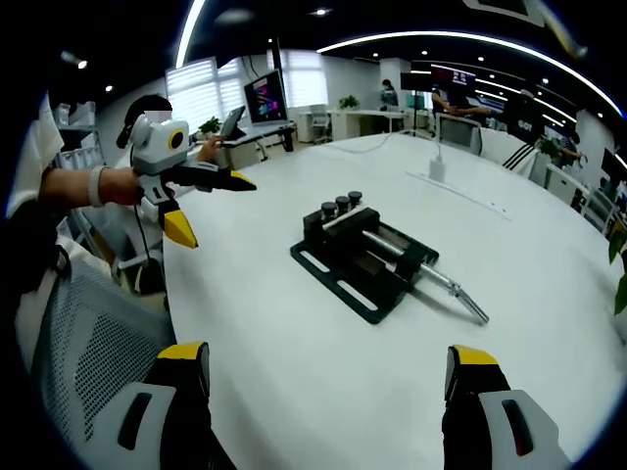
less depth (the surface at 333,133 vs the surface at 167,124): The surface at 167,124.
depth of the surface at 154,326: 18.0 centimeters.
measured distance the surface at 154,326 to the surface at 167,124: 23.6 centimeters.
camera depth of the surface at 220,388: 14.2 centimeters.
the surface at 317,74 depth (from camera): 373.0 centimeters.
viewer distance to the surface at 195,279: 25.2 centimeters.
